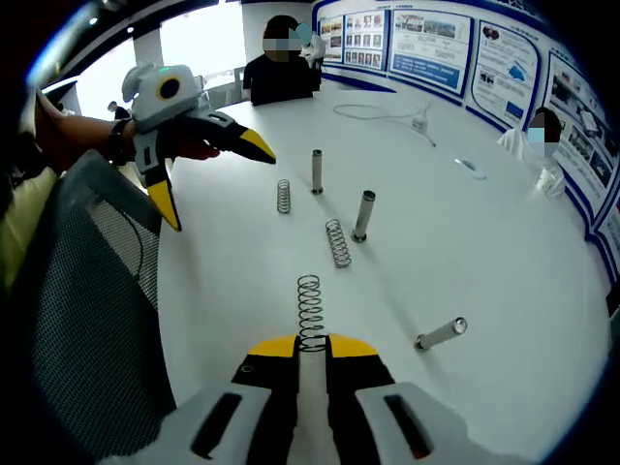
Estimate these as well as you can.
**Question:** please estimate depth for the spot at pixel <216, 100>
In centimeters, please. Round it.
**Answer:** 165 centimeters

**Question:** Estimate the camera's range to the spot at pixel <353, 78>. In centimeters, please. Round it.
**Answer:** 262 centimeters

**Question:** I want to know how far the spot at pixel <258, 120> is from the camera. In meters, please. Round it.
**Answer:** 0.46 meters

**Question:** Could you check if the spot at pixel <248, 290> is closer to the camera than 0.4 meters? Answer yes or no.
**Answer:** yes

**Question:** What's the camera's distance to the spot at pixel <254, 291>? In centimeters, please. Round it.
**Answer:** 18 centimeters

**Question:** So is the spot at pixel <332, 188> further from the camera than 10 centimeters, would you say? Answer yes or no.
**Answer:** yes

